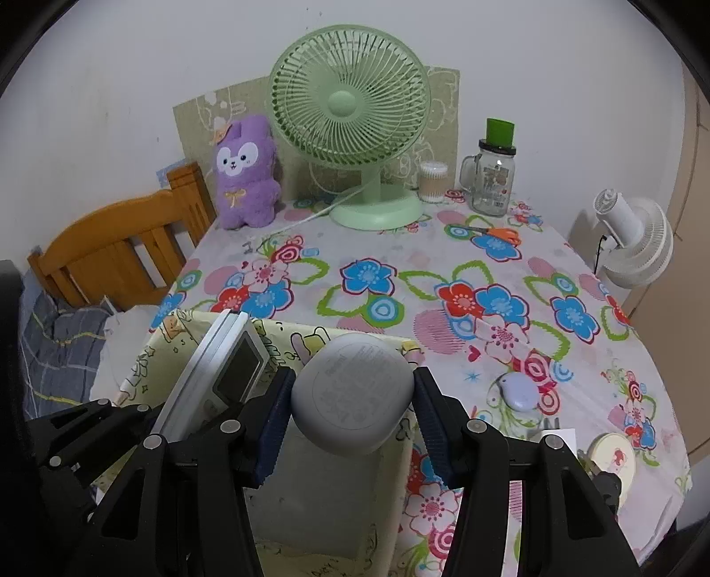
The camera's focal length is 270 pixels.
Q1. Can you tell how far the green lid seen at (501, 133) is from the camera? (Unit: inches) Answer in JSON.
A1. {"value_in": 14}

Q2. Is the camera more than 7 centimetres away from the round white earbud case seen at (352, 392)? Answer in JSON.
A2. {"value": true}

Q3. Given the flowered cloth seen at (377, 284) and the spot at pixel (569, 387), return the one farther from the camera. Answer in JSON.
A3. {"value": "flowered cloth seen at (377, 284)"}

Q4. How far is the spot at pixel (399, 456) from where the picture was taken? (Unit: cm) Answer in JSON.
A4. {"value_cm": 11}

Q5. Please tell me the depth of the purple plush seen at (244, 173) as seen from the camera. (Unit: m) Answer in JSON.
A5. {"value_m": 0.42}

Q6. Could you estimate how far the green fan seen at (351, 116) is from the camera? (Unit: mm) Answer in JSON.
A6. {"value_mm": 274}

